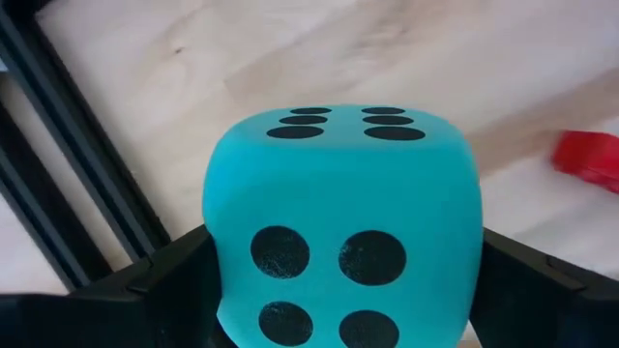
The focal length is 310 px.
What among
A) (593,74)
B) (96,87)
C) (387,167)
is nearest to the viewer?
(387,167)

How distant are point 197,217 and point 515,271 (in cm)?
19.3

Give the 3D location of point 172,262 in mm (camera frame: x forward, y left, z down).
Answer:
(70, 31, 19)

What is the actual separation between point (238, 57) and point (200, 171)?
0.257 feet

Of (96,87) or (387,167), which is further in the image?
(96,87)

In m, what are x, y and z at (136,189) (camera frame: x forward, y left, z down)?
(0.213, 0.120, 0.009)

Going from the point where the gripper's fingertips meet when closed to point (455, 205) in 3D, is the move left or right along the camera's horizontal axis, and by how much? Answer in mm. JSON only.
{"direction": "right", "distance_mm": 23}

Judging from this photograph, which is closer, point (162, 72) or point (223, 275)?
point (223, 275)

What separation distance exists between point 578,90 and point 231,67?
20.9 cm

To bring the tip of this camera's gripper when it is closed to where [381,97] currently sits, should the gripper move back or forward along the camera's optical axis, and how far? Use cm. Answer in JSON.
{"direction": "forward", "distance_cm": 8.3}

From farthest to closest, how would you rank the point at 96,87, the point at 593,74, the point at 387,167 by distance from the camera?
the point at 96,87
the point at 593,74
the point at 387,167

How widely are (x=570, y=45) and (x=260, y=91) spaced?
0.183m

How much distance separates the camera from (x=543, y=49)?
0.180 m

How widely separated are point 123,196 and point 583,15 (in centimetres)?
29.6

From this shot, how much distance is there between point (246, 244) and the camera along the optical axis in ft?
0.263

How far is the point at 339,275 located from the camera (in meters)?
0.078

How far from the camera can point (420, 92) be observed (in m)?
0.190

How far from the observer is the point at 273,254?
0.261 ft

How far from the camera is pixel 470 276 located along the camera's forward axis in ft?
0.255

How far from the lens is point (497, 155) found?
7.62 inches

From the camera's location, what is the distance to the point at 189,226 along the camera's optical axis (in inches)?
8.67

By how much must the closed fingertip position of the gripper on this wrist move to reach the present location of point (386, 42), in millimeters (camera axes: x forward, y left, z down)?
(77, -35, -100)

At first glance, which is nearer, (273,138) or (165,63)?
(273,138)

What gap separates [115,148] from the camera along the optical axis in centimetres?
21.3

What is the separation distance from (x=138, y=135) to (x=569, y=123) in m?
0.272

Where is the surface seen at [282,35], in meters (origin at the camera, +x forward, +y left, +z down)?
(0.190, 0.017, -0.086)

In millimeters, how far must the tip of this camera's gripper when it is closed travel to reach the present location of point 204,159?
133
